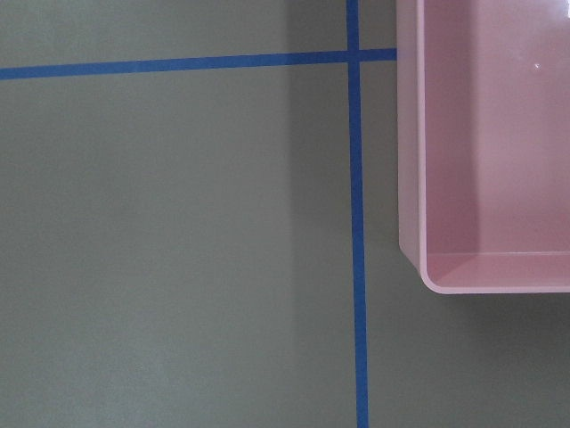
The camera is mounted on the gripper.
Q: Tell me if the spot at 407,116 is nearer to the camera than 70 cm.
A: yes
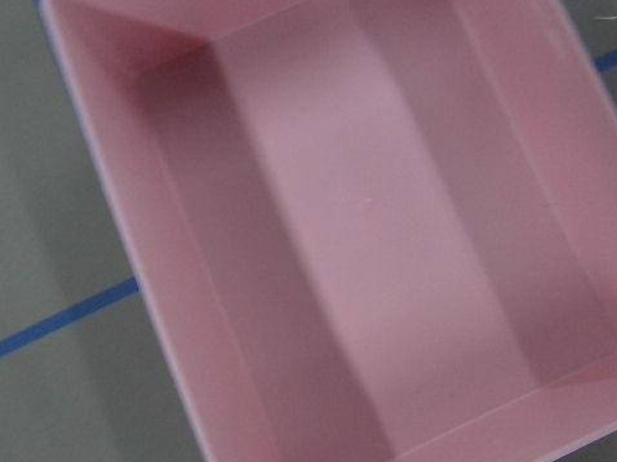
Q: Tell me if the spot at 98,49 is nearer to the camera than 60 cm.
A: yes
